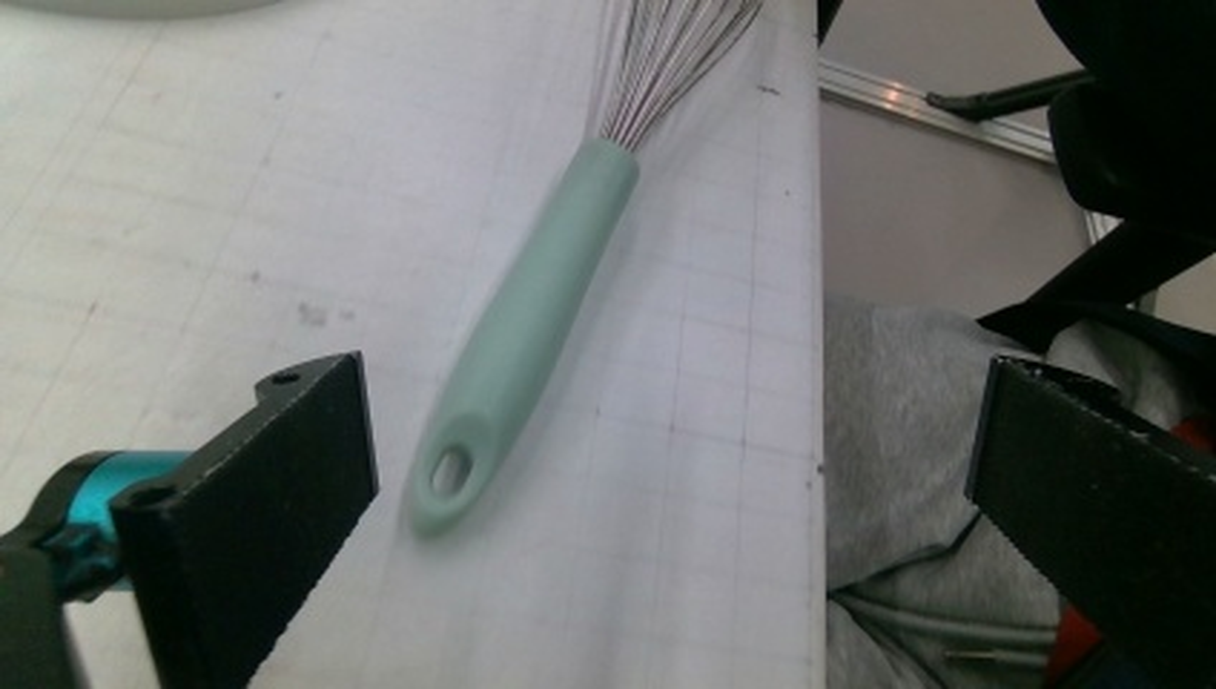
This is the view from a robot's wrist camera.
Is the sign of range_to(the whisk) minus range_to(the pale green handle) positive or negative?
positive
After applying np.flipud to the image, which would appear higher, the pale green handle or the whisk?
the pale green handle
